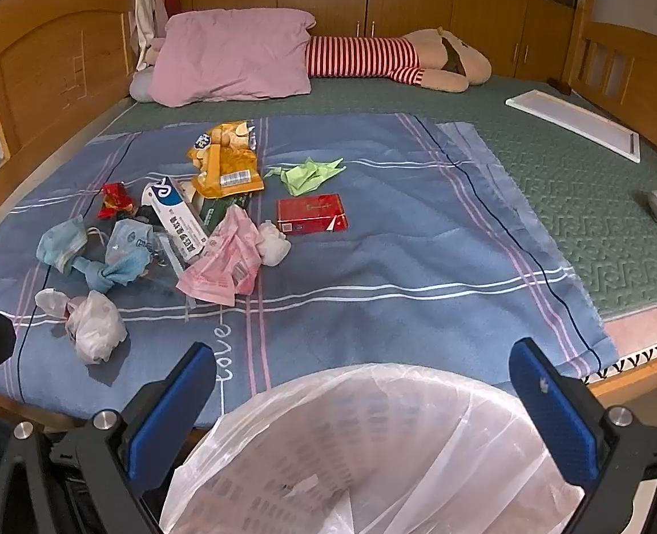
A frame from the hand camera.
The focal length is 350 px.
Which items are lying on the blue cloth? Orange packet, pink wrapper, red boxes, green wrapper, white and blue box, blue crumpled masks or cloth, white crumpled plastic or tissue
Need depth of the lined bin at (x=370, y=473) from the camera. Reply in plain English. Around 32.4 centimeters.
Is the camera more than 200 centimeters away from point (x=532, y=101)? No
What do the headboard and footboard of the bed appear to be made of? They appear to be made of wood.
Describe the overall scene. A gripper is held over a bin lined with a translucent white bag, next to a bed. Crumpled wrappers, packets, a small box and other litter lie in a pile on a blue striped cloth spread over the bed. A pink pillow and a plush toy in red and white stripes lie at the far side, in front of wooden cabinets.
